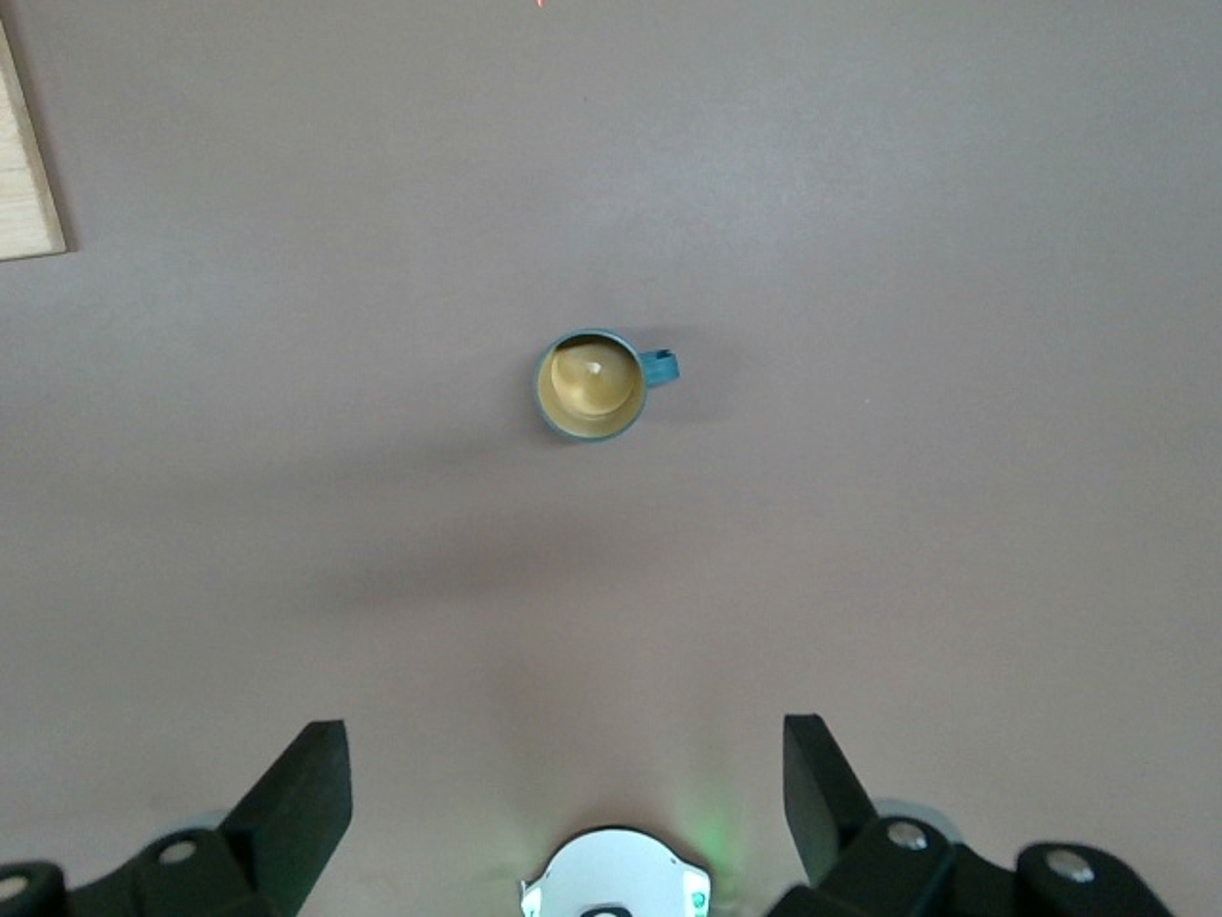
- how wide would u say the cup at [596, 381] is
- ~0.09 m.
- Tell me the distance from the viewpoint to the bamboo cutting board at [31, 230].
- ~0.60 m.
